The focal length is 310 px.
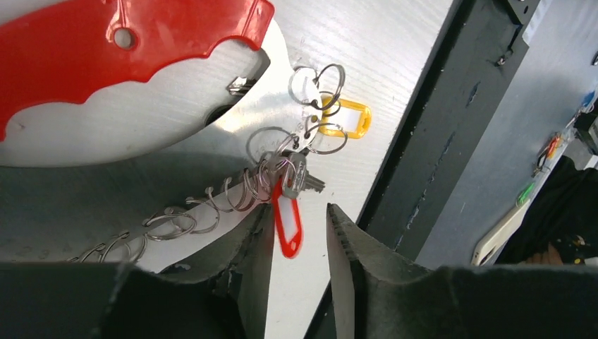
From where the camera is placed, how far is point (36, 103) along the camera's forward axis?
9.7 centimetres

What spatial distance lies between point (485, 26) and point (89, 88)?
276 millimetres

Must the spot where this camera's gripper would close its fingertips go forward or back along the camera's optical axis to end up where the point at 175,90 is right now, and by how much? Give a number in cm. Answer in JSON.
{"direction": "back", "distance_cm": 2.4}

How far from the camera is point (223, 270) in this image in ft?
0.231

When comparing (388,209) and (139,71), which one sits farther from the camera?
(388,209)

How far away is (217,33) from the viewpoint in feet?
0.392

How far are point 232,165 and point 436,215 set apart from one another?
0.275 m

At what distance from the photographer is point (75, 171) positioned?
0.379ft

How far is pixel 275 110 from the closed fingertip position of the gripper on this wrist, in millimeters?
52

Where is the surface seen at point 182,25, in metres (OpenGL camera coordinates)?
(-0.044, 0.054, -0.111)

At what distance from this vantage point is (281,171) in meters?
0.167

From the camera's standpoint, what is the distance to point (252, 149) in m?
0.159

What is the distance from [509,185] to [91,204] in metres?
0.552

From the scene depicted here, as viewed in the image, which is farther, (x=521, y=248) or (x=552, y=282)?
(x=521, y=248)

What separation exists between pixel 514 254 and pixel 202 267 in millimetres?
1070

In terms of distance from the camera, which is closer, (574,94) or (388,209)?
(388,209)

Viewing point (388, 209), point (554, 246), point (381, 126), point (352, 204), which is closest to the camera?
point (381, 126)

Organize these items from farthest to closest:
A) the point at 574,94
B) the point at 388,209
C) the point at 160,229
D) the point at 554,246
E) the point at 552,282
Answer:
the point at 554,246, the point at 574,94, the point at 388,209, the point at 160,229, the point at 552,282

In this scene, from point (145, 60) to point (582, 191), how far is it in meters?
1.044

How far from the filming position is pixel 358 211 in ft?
0.808

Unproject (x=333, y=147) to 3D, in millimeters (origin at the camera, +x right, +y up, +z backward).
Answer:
(20, 16, -197)

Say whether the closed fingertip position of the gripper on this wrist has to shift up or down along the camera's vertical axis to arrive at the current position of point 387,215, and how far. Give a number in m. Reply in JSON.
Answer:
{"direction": "down", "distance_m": 0.021}

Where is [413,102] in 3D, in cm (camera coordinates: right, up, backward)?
(8.7, 5.5, -24.0)

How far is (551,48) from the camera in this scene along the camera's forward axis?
34.3 centimetres

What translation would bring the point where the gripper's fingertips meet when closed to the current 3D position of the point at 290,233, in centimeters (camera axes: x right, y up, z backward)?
(-0.6, -1.8, -3.5)

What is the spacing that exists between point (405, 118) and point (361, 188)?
0.065 metres

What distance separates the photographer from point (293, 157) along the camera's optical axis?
170 mm
